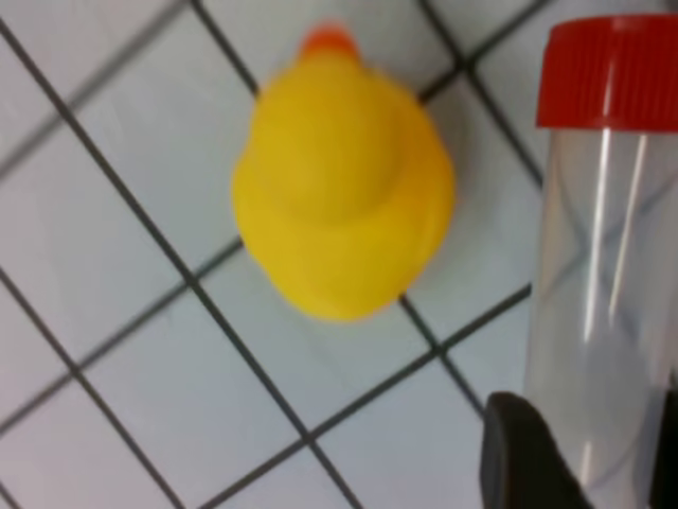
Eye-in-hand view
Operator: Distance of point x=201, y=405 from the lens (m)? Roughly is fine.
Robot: Around 0.18 meters.
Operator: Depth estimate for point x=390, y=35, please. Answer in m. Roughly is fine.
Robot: Around 0.16 meters.
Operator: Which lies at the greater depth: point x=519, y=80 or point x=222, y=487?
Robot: Point x=222, y=487.
